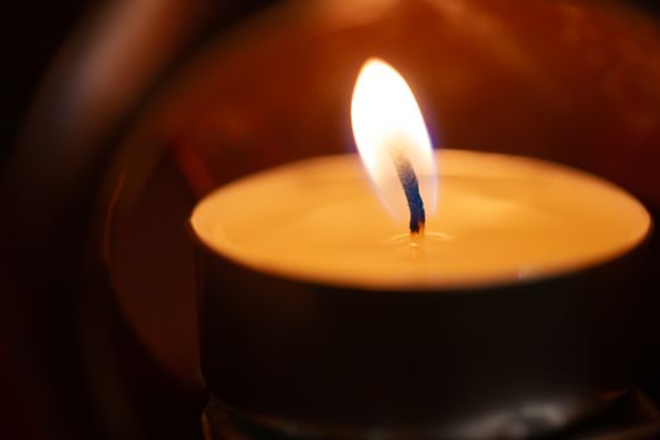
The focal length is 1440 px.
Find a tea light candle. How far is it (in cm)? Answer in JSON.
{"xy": [456, 230], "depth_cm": 12.8}
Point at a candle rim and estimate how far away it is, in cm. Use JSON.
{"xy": [430, 284], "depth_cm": 10.8}
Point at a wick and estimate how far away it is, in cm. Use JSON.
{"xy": [410, 190], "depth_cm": 12.2}
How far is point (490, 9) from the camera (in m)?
0.163
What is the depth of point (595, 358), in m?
0.112
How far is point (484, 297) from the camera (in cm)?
10.8
